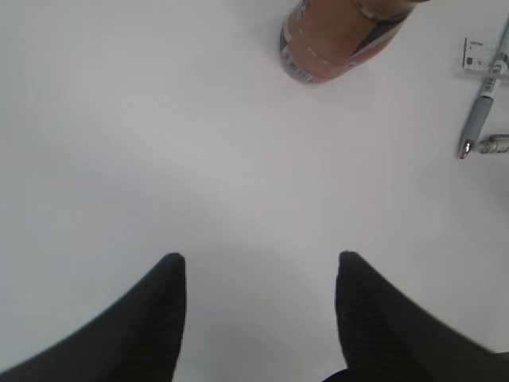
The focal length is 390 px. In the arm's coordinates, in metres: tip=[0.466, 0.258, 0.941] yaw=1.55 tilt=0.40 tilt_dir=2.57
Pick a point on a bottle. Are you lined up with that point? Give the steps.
Bottle: at (329, 36)
Where the gripper would land: (208, 215)
Gap right in the picture ≈ 0.060 m
Gap up in the picture ≈ 0.108 m
Picture right, in the arm's axes = (cos(yaw), sin(yaw)) = (cos(1.55), sin(1.55)) = (0.021, 1.000)
Picture up, in the arm's axes = (-sin(yaw), cos(yaw)) = (-1.000, 0.021)
Move = gap right × picture right + gap up × picture up = 0.060 × (0.021, 1.000) + 0.108 × (-1.000, 0.021) = (-0.107, 0.062) m
Goal = tip + move = (0.466, 0.258) + (-0.107, 0.062) = (0.359, 0.320) m
Distance to move = √((-0.107)² + 0.062²) = 0.124 m
Lined up (within 0.02 m)? 0.124 ≥ 0.02, so no
